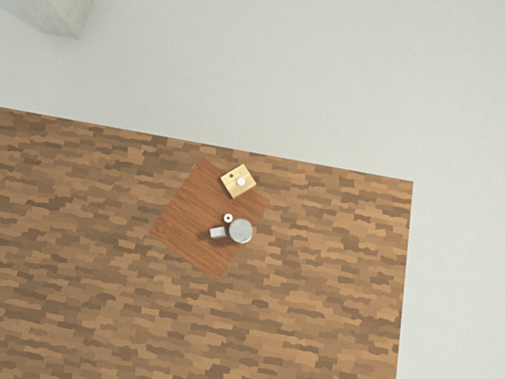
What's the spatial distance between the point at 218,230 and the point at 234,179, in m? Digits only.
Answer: 0.181
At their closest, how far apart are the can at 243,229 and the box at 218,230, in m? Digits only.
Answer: 0.015
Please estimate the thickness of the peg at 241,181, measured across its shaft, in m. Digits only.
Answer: 0.023
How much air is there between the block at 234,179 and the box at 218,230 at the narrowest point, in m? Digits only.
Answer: 0.098
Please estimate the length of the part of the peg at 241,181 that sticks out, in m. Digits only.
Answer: 0.013
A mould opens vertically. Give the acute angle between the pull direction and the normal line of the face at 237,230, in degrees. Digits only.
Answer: 0
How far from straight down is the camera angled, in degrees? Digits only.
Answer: 12
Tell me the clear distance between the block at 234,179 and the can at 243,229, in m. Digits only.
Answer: 0.080
